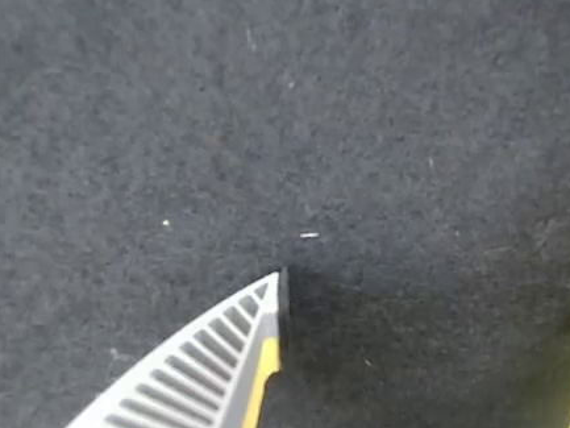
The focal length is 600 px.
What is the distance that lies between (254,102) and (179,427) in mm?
55

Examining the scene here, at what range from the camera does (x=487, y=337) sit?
119 millimetres

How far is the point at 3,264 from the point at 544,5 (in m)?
0.111

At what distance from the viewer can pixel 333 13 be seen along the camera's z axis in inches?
4.00

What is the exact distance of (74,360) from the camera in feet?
0.415

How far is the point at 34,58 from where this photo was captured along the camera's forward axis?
0.108 metres

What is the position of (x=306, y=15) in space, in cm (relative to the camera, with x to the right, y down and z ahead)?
(0.4, -3.4, 10.2)

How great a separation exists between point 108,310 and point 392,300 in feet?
0.186

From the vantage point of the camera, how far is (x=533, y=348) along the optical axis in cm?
11.9

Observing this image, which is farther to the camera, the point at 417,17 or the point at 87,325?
the point at 87,325

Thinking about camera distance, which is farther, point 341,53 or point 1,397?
point 1,397

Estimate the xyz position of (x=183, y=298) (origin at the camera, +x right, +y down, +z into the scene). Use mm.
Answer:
(-20, 17, 121)

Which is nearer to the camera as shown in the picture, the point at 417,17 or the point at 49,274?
the point at 417,17

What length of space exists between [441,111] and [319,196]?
0.027 m

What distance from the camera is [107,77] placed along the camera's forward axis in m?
0.108

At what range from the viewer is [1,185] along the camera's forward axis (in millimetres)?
116

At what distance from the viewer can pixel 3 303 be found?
0.124m

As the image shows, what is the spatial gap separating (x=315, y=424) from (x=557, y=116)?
79 millimetres

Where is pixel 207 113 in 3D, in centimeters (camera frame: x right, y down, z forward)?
(-1.4, -1.8, 10.9)

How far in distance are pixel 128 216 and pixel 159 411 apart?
0.132 ft

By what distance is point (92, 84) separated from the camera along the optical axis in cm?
10.8
